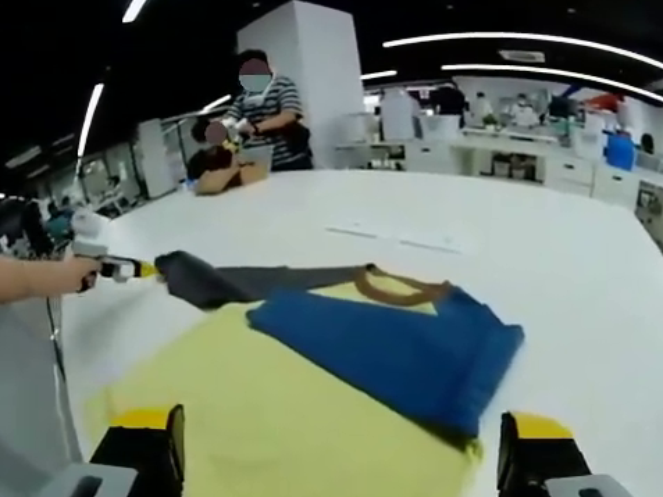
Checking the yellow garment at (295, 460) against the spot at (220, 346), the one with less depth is the yellow garment at (295, 460).
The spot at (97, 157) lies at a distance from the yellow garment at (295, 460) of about 6026 mm.
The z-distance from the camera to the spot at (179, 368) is 275 mm.
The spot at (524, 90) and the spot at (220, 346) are 6365 mm apart.
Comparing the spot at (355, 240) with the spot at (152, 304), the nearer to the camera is the spot at (152, 304).
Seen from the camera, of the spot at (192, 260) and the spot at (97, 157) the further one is the spot at (97, 157).
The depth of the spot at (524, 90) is 4210 mm.
